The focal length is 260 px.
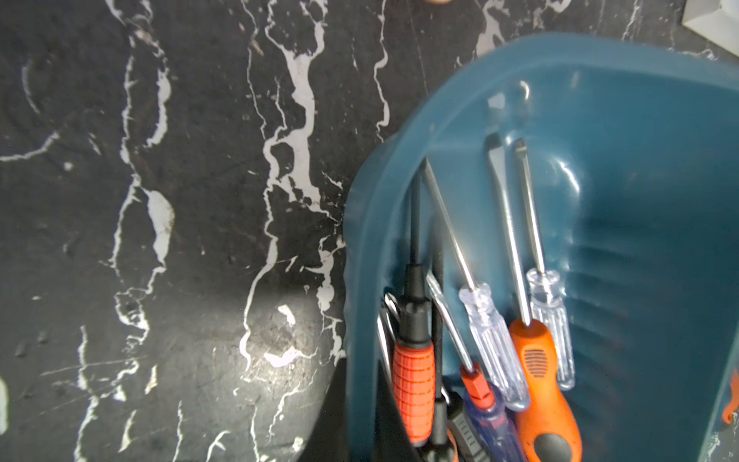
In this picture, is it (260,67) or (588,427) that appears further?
(588,427)

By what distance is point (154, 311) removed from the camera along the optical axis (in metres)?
0.108

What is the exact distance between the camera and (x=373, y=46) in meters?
0.117

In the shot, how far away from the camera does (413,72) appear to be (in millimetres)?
123

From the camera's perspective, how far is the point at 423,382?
0.360 feet

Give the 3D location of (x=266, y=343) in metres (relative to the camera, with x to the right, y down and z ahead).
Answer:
(-0.046, 0.052, 0.122)

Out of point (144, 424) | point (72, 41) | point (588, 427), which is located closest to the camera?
point (72, 41)

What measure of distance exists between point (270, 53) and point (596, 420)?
0.236m

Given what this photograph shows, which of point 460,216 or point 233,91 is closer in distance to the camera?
point 233,91

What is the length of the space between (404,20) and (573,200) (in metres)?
0.122

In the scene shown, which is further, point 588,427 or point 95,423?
point 588,427

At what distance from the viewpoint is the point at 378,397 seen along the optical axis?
73 mm

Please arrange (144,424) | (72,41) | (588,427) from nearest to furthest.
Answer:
(72,41)
(144,424)
(588,427)

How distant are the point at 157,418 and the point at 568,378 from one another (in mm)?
210

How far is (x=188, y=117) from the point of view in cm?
10.1

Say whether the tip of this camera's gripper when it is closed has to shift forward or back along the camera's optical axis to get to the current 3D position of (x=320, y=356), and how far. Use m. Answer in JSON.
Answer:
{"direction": "forward", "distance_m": 0.036}

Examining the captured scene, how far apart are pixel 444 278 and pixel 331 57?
4.40 inches

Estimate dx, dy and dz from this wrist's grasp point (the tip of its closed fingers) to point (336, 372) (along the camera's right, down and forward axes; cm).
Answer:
(-0.9, -0.6, -1.1)

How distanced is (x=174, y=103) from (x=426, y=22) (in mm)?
114

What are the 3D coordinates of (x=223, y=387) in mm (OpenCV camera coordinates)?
(-65, 70, 120)

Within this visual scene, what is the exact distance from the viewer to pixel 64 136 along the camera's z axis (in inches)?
3.62

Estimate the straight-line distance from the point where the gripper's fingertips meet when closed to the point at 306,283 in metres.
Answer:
0.046

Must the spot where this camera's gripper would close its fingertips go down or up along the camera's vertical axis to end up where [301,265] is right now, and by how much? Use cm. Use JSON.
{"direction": "up", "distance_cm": 3.3}

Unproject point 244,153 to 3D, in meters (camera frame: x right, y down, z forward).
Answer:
(-0.050, -0.029, 0.109)

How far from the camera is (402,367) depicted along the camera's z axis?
0.361ft

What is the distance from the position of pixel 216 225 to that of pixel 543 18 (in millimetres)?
193

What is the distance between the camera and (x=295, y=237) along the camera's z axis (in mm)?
119
